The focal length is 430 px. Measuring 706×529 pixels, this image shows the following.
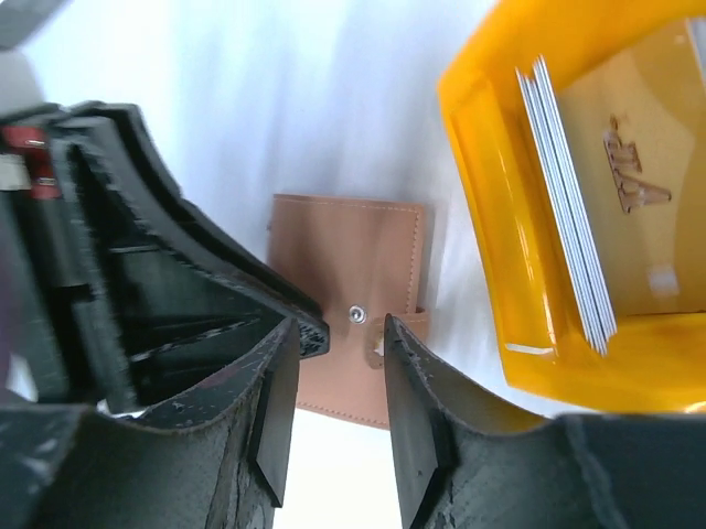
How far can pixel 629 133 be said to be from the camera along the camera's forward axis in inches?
5.59

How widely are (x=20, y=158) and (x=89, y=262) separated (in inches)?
1.31

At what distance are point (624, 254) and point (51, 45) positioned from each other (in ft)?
1.255

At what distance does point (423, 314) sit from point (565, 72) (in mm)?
109

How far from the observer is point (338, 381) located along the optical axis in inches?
7.98

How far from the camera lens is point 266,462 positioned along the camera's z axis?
0.274ft

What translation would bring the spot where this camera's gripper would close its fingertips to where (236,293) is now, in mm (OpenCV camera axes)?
(-40, -11, 12)

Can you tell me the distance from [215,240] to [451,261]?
10.3 centimetres

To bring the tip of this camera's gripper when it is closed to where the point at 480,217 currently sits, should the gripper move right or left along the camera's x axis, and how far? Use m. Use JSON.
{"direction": "right", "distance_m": 0.051}

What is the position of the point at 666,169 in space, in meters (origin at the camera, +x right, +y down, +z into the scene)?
(0.099, -0.031, 0.134)

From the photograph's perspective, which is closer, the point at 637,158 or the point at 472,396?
the point at 472,396

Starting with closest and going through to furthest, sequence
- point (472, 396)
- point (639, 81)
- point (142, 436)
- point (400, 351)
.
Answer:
point (142, 436)
point (472, 396)
point (400, 351)
point (639, 81)

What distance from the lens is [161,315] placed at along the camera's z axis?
15.5 cm

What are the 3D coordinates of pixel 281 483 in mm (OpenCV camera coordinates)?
(-17, 53, 105)

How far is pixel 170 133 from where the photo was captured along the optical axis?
264 mm

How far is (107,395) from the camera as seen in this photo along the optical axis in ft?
0.492

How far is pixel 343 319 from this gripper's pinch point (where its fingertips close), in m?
0.052

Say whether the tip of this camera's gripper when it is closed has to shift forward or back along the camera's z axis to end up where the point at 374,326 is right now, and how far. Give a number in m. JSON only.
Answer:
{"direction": "forward", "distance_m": 0.046}

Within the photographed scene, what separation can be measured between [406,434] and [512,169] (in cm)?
9.6

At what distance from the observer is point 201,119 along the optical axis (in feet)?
0.830

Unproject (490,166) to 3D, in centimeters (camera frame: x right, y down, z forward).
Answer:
(4.8, -3.5, 15.1)

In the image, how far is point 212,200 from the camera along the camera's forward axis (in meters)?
0.251

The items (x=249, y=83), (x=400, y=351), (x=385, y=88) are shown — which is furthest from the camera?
(x=249, y=83)

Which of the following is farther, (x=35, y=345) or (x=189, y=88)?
(x=189, y=88)

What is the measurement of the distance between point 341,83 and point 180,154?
11.1cm

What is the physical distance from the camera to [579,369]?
127 millimetres

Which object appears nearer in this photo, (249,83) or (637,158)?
(637,158)
